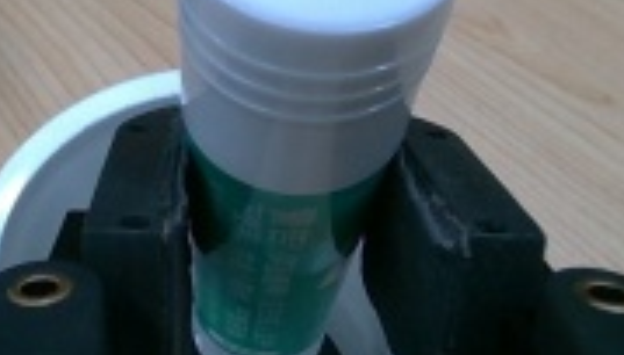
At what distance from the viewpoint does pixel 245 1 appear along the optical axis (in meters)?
0.065

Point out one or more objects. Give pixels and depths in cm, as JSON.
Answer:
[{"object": "glue stick", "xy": [301, 113], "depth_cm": 7.3}]

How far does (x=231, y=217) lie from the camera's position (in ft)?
0.292

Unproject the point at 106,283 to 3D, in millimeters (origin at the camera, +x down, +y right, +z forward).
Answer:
(11, -21, 74)

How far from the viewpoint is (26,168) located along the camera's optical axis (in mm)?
143

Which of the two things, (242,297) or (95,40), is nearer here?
(242,297)

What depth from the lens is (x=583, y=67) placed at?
0.970ft

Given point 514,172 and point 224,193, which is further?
point 514,172

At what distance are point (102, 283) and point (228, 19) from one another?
29 mm

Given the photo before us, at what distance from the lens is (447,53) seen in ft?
0.973

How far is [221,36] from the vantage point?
6.8cm

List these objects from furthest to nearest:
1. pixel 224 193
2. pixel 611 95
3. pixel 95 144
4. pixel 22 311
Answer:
pixel 611 95
pixel 95 144
pixel 224 193
pixel 22 311

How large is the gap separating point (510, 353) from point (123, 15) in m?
0.256

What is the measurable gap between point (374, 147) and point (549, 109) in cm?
21.6

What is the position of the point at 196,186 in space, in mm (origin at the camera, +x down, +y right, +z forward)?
(1, -14, 92)

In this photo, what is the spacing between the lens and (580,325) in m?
0.070

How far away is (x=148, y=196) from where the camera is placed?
80mm
